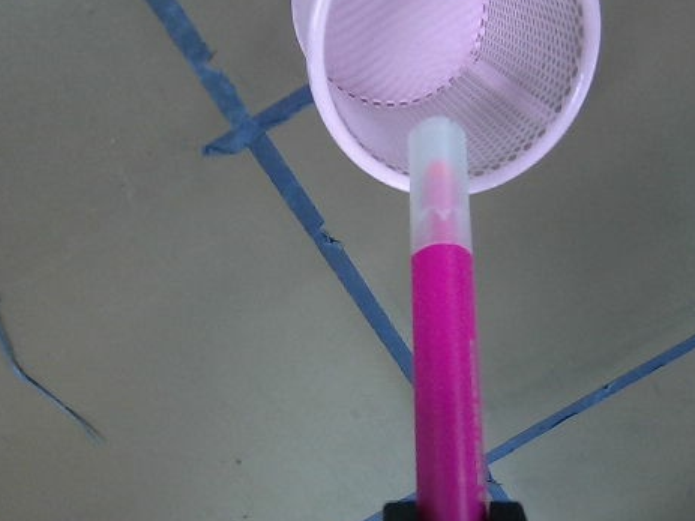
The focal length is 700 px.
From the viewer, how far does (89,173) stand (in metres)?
0.307

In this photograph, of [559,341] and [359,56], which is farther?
[559,341]

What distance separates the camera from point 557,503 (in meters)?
0.452

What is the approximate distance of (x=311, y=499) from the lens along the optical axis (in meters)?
0.414

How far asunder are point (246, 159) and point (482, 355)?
16.9cm

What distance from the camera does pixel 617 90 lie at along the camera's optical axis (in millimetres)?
326

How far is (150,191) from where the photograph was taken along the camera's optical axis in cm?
31.5

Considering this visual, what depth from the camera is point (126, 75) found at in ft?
0.957

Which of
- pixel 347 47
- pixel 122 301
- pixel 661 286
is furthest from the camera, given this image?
pixel 661 286

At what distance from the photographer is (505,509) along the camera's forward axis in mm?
145

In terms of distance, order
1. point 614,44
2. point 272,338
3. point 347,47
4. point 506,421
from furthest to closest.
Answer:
point 506,421
point 272,338
point 614,44
point 347,47

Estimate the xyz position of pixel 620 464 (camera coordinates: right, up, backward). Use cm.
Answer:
(18.0, -13.5, -44.5)

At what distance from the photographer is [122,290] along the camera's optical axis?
0.334 metres

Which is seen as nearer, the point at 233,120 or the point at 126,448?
the point at 233,120

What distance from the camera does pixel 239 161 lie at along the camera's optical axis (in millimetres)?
314

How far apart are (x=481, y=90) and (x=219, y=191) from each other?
0.404 ft

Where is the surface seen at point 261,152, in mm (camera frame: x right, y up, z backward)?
(-37, 47, -314)

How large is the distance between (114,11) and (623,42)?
0.716 ft

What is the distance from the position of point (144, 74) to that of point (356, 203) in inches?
4.16

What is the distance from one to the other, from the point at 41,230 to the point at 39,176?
0.98 inches

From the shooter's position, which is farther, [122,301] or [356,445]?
[356,445]

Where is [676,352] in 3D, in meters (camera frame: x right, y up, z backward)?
(0.199, -0.055, -0.407)

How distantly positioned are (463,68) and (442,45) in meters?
0.013
